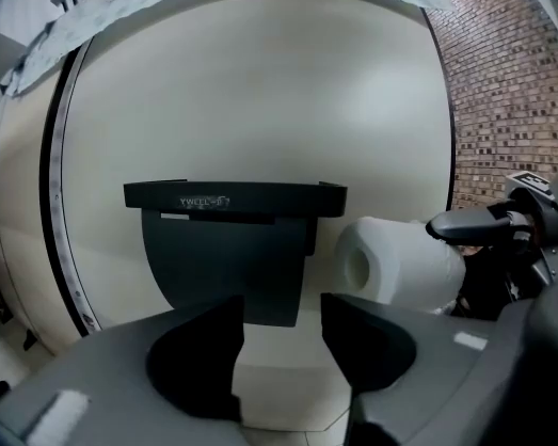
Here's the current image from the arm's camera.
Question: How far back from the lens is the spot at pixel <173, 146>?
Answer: Approximately 0.19 m.

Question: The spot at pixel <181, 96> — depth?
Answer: Approximately 0.17 m.

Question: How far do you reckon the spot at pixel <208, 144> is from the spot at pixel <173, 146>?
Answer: Approximately 0.06 m.

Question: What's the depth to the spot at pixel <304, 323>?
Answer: Approximately 0.24 m.

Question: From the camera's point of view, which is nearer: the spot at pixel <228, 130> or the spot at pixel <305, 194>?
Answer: The spot at pixel <305, 194>.

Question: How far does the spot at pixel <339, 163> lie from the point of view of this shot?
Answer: Approximately 0.18 m.

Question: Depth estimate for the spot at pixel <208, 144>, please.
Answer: Approximately 0.19 m.

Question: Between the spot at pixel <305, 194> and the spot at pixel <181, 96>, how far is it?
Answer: Approximately 0.24 m.

